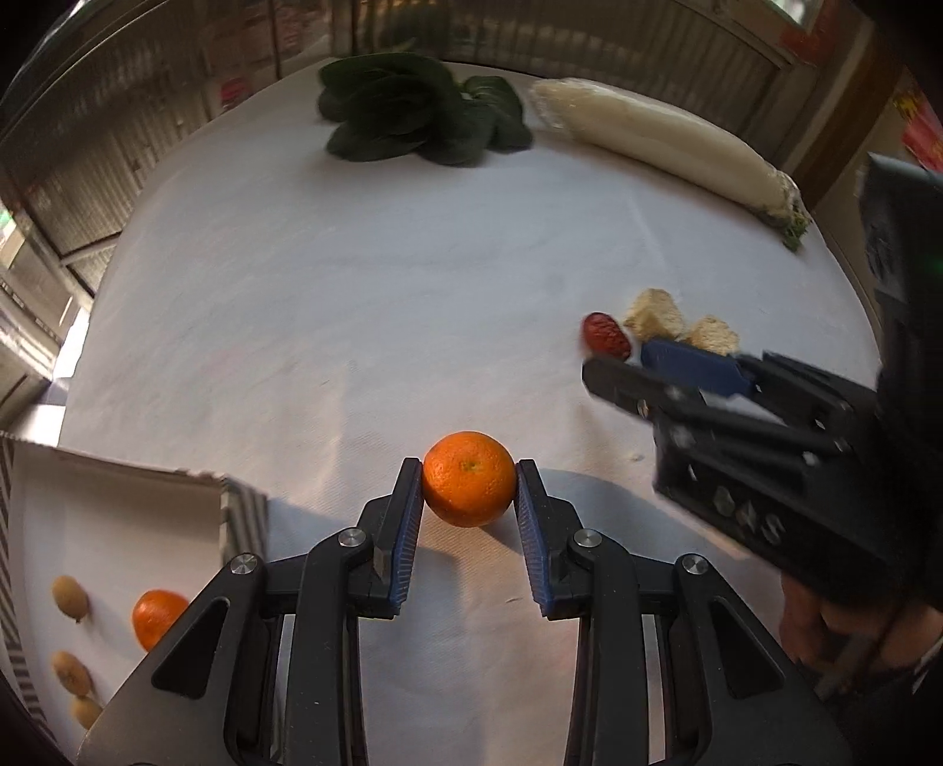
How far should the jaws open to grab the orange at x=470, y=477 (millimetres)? 29 millimetres
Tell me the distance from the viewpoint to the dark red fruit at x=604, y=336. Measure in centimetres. 16.1 centimetres
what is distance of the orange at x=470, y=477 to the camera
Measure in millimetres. 107 millimetres
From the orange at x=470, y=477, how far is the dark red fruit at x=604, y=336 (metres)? 0.098 metres
